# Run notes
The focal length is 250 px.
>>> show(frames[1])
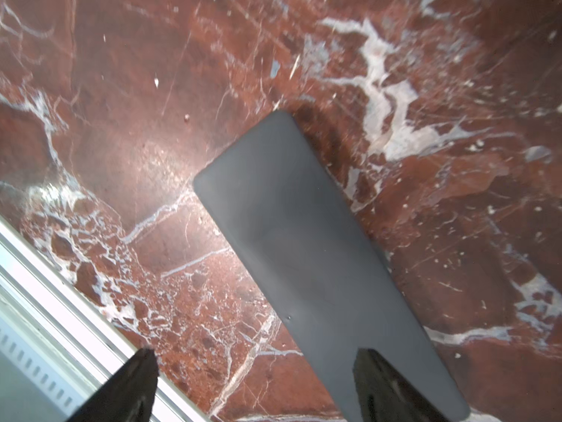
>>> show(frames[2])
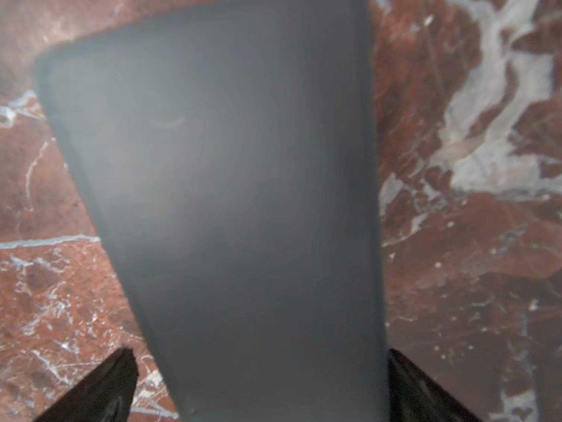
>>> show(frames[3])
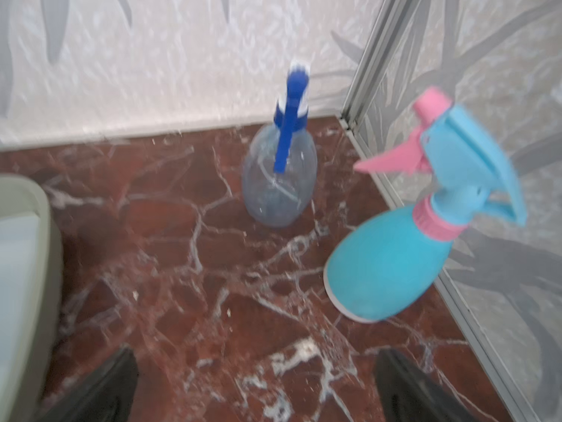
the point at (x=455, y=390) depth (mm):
267
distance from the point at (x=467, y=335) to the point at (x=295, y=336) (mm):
193
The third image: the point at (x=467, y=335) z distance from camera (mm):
300
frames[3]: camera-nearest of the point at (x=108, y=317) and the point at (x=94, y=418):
point at (x=94, y=418)
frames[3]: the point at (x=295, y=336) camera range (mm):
266
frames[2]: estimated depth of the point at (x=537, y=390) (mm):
122
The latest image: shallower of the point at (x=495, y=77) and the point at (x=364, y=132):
point at (x=495, y=77)
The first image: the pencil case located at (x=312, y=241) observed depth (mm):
142
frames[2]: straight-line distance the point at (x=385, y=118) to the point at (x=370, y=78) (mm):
12
